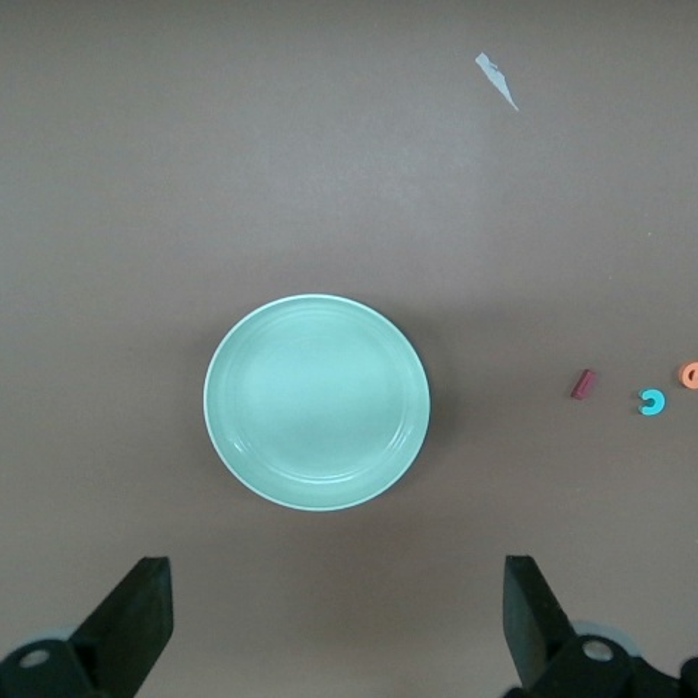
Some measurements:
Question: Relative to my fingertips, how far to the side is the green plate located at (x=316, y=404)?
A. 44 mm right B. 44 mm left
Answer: B.

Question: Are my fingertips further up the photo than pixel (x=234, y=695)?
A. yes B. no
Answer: A.

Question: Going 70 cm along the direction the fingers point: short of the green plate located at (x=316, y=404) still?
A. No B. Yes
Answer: A.

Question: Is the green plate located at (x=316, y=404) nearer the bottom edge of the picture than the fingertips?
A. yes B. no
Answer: B.

